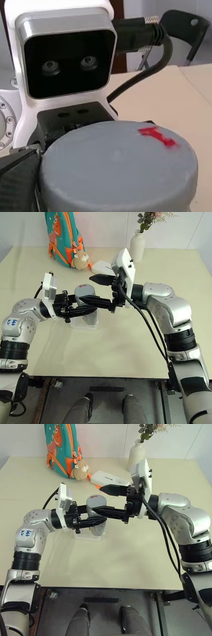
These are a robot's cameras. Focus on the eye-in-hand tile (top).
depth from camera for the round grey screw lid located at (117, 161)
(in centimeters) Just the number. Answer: 9.7
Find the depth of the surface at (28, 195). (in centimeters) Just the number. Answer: 8.6
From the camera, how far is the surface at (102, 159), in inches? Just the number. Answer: 3.9
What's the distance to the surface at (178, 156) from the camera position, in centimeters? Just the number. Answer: 9.8
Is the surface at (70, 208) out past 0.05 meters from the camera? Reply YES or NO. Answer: YES
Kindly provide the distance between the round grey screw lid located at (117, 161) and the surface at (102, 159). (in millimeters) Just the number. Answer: 5
